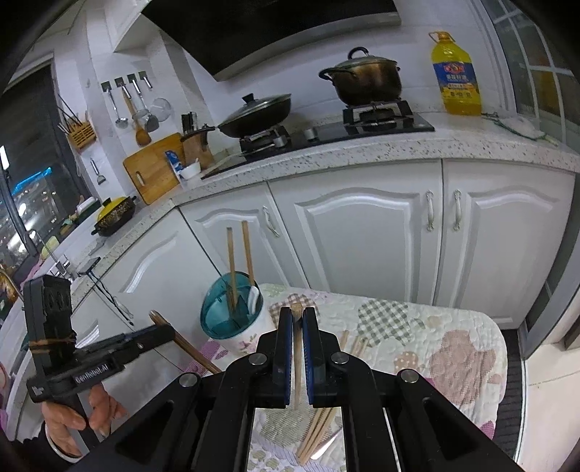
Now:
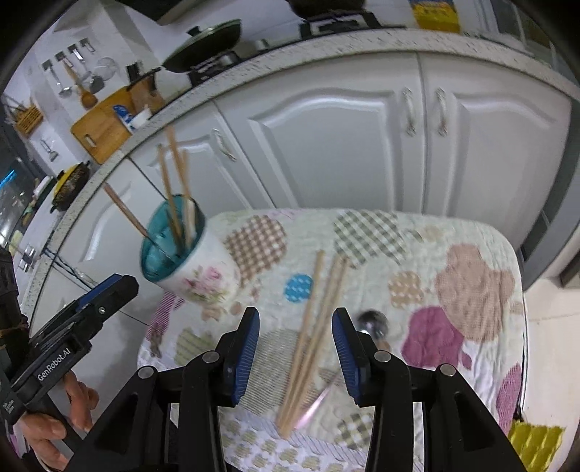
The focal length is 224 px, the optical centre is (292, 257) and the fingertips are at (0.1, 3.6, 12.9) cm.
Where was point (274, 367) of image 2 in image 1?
[301, 413]
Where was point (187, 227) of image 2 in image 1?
[251, 305]
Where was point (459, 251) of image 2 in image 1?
[452, 336]
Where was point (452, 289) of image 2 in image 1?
[442, 365]
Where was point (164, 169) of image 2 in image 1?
[230, 247]
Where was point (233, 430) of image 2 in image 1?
[259, 457]
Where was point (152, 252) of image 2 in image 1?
[210, 312]
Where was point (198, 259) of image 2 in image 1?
[255, 329]
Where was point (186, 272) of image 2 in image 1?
[244, 337]
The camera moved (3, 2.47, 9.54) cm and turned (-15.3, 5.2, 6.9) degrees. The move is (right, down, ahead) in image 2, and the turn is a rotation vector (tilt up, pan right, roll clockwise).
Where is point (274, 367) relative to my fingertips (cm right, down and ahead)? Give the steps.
Same point in image 1: (301, 413)
Lens distortion: too large to triangulate
Depth ≈ 24.2 cm
Right of the camera ≈ -2.0 cm
Down from the camera ≈ 12.9 cm
From the fingertips = (right, down, depth) − fingertips = (-2.0, 12.9, 24.2) − (0.1, 3.6, 12.9) = (-2.1, 9.3, 11.3) cm
Between the fingers? no
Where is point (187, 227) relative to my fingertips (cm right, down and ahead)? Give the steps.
Same point in image 1: (251, 305)
Lens distortion: too large to triangulate
Depth ≈ 23.2 cm
Right of the camera ≈ -11.8 cm
Down from the camera ≈ -3.4 cm
From the fingertips = (right, down, depth) − fingertips = (-11.8, -3.4, 23.2) − (0.1, 3.6, 12.9) = (-11.9, -7.0, 10.3) cm
Between the fingers? no
